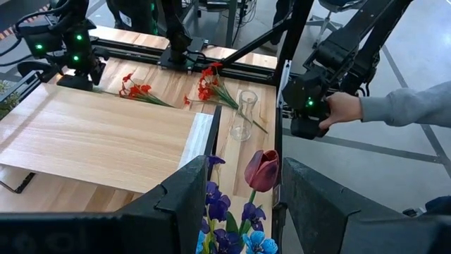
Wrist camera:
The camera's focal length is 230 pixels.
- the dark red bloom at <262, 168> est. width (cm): 3.2
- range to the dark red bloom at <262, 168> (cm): 23.5
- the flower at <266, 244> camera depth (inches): 8.3
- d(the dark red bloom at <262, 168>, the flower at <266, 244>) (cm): 7.0
